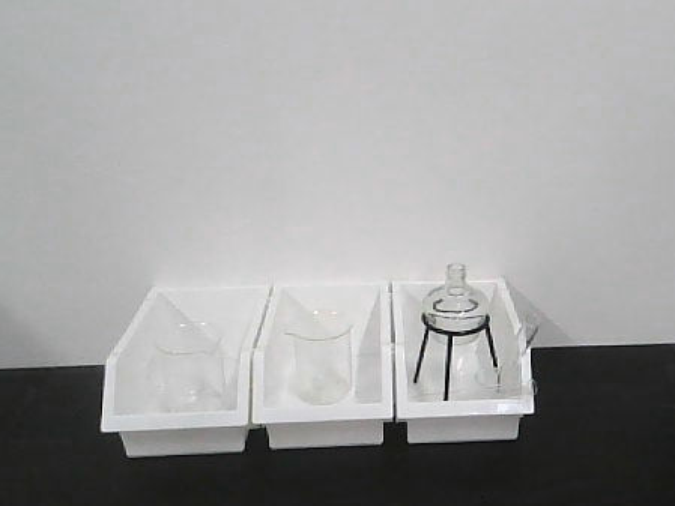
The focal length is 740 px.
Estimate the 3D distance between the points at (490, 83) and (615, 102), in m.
0.162
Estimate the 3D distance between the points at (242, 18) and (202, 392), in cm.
46.5
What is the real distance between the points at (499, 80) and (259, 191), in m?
0.332
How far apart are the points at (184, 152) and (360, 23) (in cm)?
27.0
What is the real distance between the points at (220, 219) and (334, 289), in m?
0.172
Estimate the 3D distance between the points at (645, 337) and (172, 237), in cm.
66.9
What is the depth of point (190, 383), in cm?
96.3
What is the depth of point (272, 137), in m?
0.919
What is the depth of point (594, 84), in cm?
92.1
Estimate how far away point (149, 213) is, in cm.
94.8
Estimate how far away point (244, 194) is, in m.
0.941
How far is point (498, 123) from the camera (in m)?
0.930
